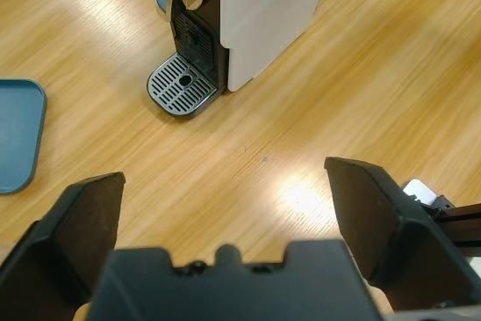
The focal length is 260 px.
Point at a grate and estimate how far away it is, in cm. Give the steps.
Position in the image: (178, 87)
Endpoints: (157, 68), (200, 107)
Apparent size = sqrt((200 - 157)^2 + (107 - 68)^2) = 58 px
Physical size ≈ 8.3 cm
Depth = focal length * physical size / apparent size = 260 * 8.3 / 58 = 37.2 cm
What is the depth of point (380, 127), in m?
0.391
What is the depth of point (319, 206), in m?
0.365
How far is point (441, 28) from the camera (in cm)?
43.0
